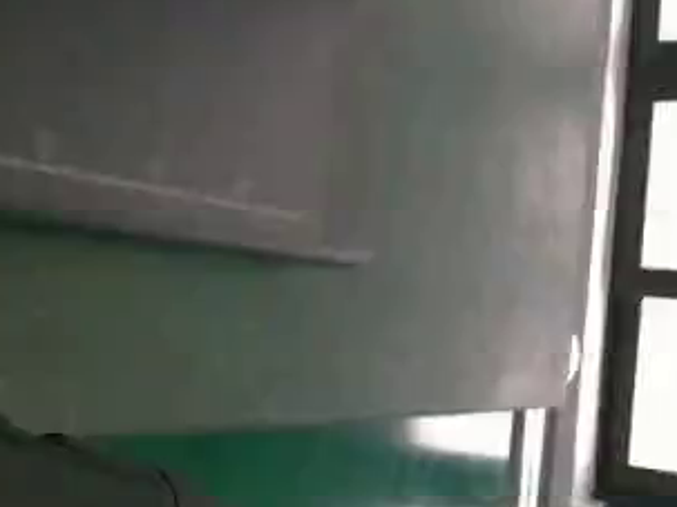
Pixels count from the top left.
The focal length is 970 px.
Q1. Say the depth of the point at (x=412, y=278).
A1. The point at (x=412, y=278) lies at roughly 22.4 in from the camera.

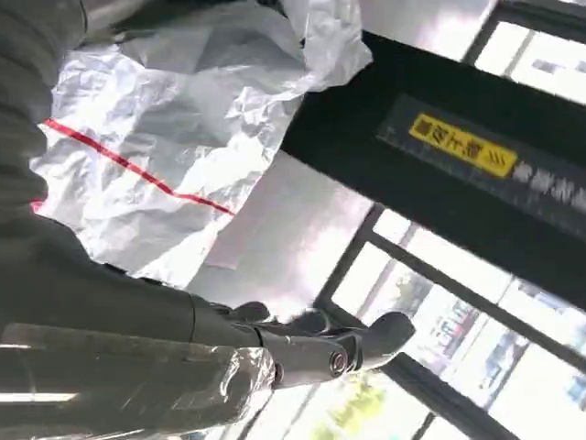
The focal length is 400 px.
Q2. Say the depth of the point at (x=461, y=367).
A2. The point at (x=461, y=367) lies at roughly 85.5 in from the camera.

